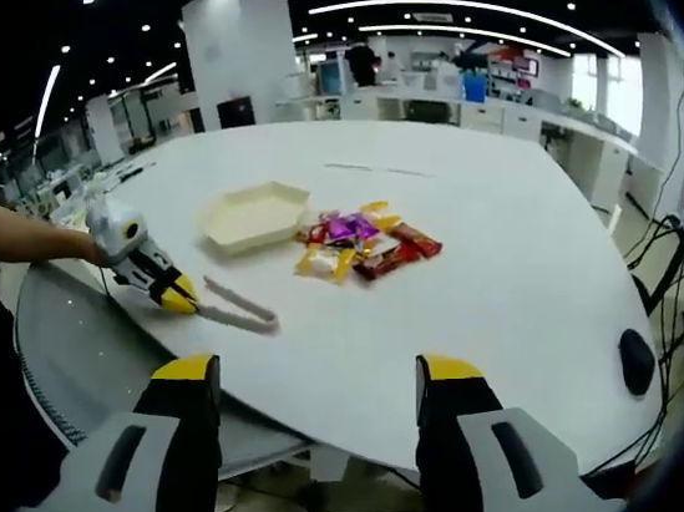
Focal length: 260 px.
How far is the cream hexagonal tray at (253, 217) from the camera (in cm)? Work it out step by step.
Physical span ≈ 20.1 cm
Edge pixels: (204, 231), (307, 202)
Span in pixels = sqrt((307 - 204)^2 + (231 - 202)^2) = 107 px
Distance from the camera = focal length * physical span / span in pixels = 260 * 20.1 / 107 = 48.8 cm
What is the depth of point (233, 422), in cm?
20.3
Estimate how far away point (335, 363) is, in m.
0.243
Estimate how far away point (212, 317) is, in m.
0.310
